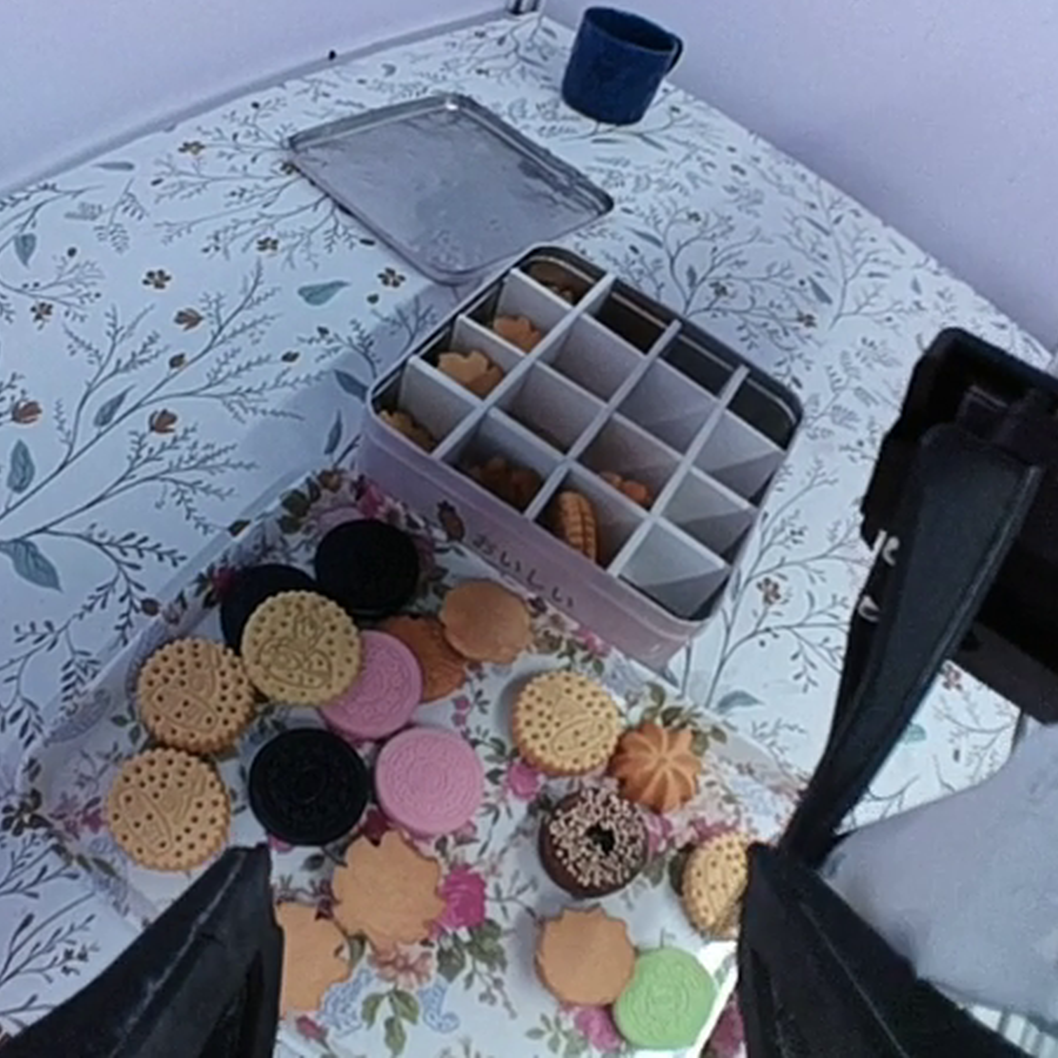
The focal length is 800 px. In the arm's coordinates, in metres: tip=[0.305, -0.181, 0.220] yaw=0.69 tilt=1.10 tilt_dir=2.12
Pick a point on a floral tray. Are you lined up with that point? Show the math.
Floral tray: pixel (461, 993)
Going straight down, the gripper lands at: (358, 954)
Offset right in the picture ~ 0.040 m
Offset up in the picture ~ -0.013 m
Picture right, in the arm's axes = (cos(yaw), sin(yaw)) = (cos(0.69), sin(0.69)) = (0.771, 0.637)
Picture up, in the arm's axes = (-sin(yaw), cos(yaw)) = (-0.637, 0.771)
Move = offset right * picture right + offset up * picture up = 0.040 * (0.771, 0.637) + (-0.013) * (-0.637, 0.771) = (0.039, 0.015) m
Goal = tip + move = (0.305, -0.181) + (0.039, 0.015) = (0.344, -0.166) m
Distance to move = sqrt(0.039**2 + 0.015**2) = 0.042 m
Lined up (within 0.02 m)? 0.042 >= 0.02, so no
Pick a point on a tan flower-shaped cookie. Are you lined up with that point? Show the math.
Tan flower-shaped cookie: pixel (384, 887)
Going straight down, the gripper lands at: (358, 954)
Offset right in the picture ~ 0.007 m
Offset up in the picture ~ 0.026 m
Picture right, in the arm's axes = (cos(yaw), sin(yaw)) = (cos(0.69), sin(0.69)) = (0.771, 0.637)
Picture up, in the arm's axes = (-sin(yaw), cos(yaw)) = (-0.637, 0.771)
Move = offset right * picture right + offset up * picture up = 0.007 * (0.771, 0.637) + 0.026 * (-0.637, 0.771) = (-0.011, 0.025) m
Goal = tip + move = (0.305, -0.181) + (-0.011, 0.025) = (0.294, -0.156) m
Distance to move = sqrt((-0.011)**2 + 0.025**2) = 0.027 m
Lined up (within 0.02 m)? 0.027 >= 0.02, so no
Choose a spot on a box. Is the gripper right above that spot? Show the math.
Box: pixel (624, 389)
Going straight down, the gripper lands at: (358, 954)
Offset right in the picture ~ 0.104 m
Offset up in the picture ~ 0.260 m
Picture right, in the arm's axes = (cos(yaw), sin(yaw)) = (cos(0.69), sin(0.69)) = (0.771, 0.637)
Picture up, in the arm's axes = (-sin(yaw), cos(yaw)) = (-0.637, 0.771)
Move = offset right * picture right + offset up * picture up = 0.104 * (0.771, 0.637) + 0.260 * (-0.637, 0.771) = (-0.085, 0.267) m
Goal = tip + move = (0.305, -0.181) + (-0.085, 0.267) = (0.220, 0.086) m
Distance to move = sqrt((-0.085)**2 + 0.267**2) = 0.280 m
Lined up (within 0.02 m)? 0.280 >= 0.02, so no
